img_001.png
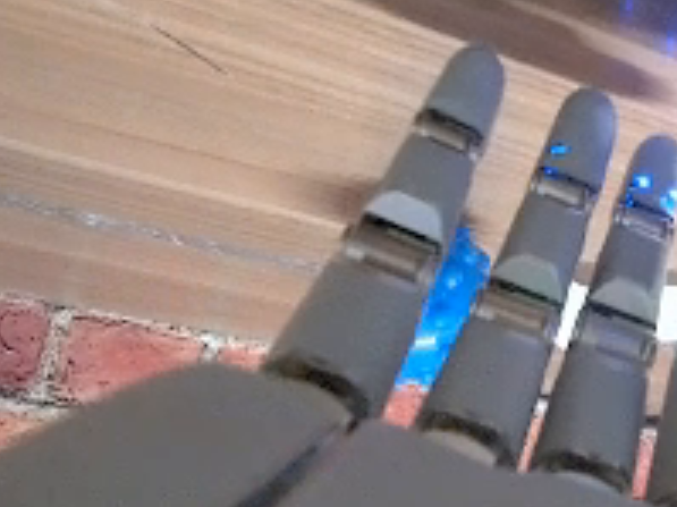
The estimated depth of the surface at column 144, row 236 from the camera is 0.425 metres.
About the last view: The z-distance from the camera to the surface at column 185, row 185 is 0.337 metres.
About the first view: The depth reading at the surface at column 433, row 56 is 0.195 metres.
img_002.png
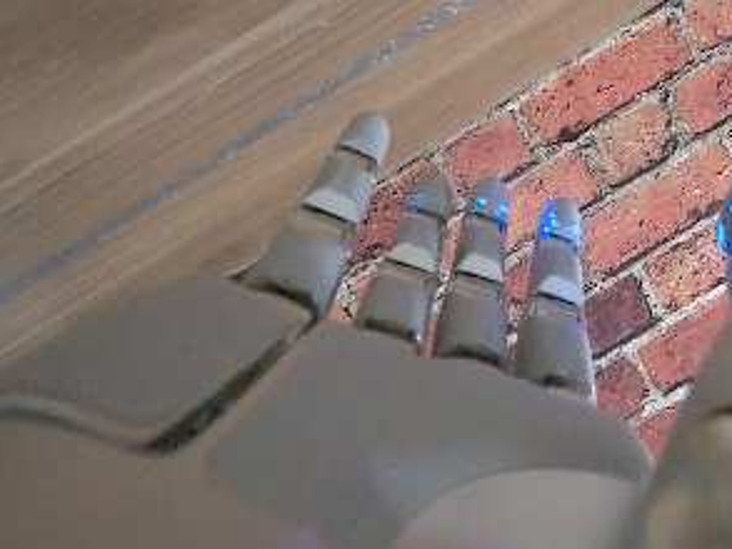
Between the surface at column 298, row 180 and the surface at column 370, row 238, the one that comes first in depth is the surface at column 298, row 180.
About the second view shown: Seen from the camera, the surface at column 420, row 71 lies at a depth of 0.378 metres.
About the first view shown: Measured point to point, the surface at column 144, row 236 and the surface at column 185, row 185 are 0.095 metres apart.
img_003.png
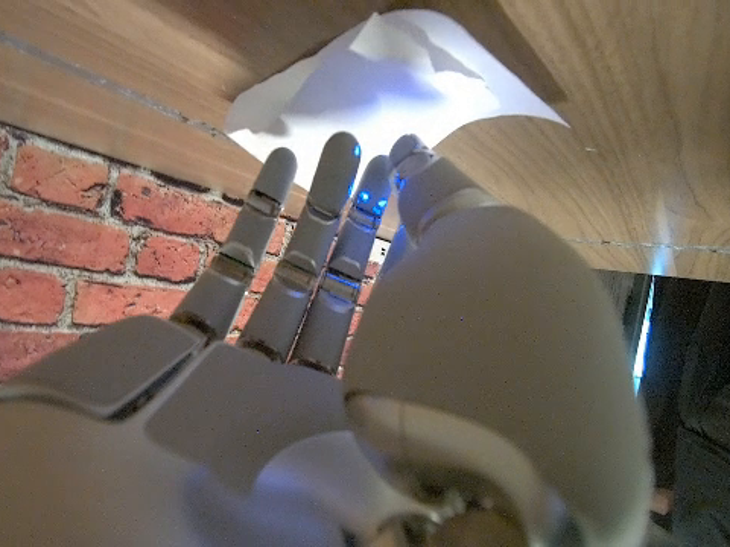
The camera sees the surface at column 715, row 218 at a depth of 0.259 metres.
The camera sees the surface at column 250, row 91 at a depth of 0.181 metres.
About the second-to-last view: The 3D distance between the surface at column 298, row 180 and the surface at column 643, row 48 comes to 0.370 metres.
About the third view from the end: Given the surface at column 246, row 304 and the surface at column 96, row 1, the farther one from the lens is the surface at column 246, row 304.
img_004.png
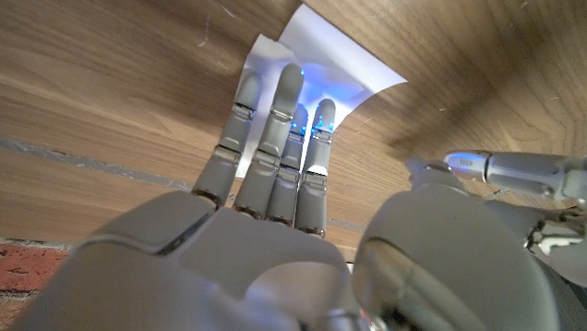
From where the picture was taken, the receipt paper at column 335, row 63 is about 0.127 metres away.
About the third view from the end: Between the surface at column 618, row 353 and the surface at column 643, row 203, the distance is 0.149 metres.
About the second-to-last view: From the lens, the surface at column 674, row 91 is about 0.136 metres away.
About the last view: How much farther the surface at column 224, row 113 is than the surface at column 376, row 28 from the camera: 0.034 metres.
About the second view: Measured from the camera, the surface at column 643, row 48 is 0.517 metres away.
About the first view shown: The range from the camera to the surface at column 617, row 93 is 0.184 metres.
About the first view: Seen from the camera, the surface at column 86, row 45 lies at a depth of 0.245 metres.
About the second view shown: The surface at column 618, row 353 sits 0.540 metres from the camera.
